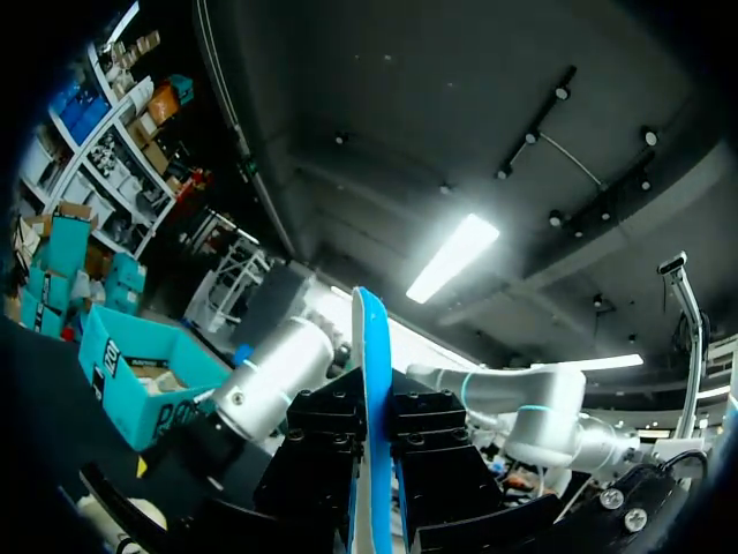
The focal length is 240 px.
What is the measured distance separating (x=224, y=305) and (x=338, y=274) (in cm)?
248.3

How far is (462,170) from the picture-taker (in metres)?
2.008

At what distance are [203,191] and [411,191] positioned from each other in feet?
10.580

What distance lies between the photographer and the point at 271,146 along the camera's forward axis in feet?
7.992

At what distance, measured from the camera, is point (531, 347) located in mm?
3953

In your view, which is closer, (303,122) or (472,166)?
(472,166)

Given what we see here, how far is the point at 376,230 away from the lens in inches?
142.59

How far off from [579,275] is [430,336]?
3.322 metres

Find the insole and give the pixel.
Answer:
(370, 392)

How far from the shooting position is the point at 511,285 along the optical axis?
269.3 cm

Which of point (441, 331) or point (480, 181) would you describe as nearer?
point (480, 181)

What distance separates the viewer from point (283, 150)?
267.4cm

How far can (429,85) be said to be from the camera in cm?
139.8

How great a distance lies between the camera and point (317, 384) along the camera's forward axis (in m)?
0.329

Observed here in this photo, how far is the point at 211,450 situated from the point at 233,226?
15.413 ft

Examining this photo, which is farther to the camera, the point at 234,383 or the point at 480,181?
the point at 480,181

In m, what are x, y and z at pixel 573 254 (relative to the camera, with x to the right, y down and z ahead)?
(1.755, -0.257, 1.622)

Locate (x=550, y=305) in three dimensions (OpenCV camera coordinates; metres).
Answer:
(2.239, 0.278, 2.529)
